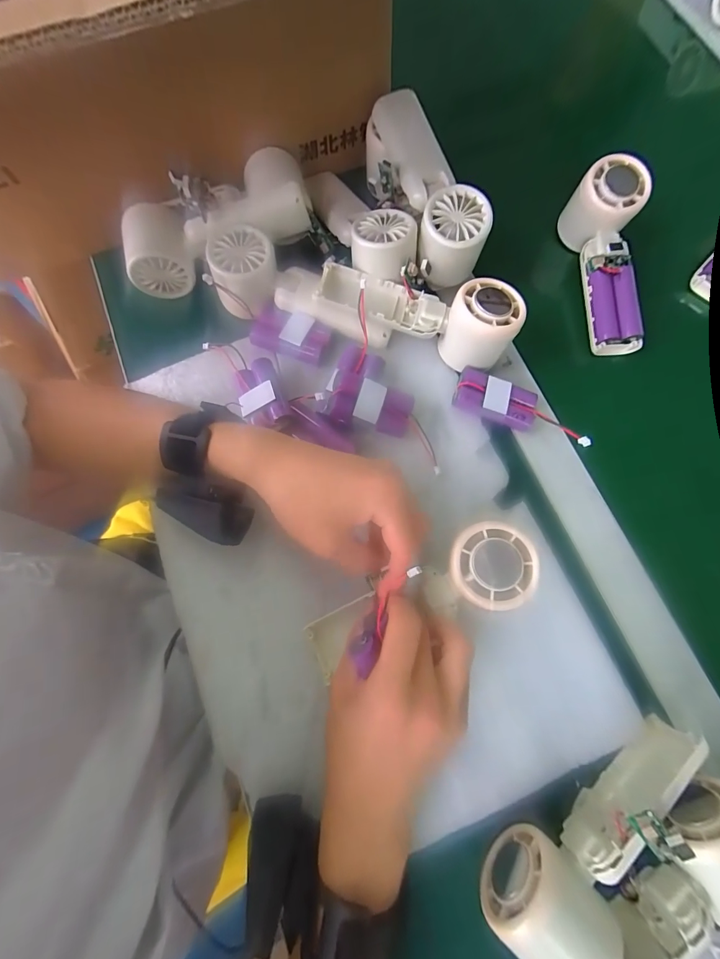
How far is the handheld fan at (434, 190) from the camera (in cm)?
32.6
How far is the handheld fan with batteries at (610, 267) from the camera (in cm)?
34.3
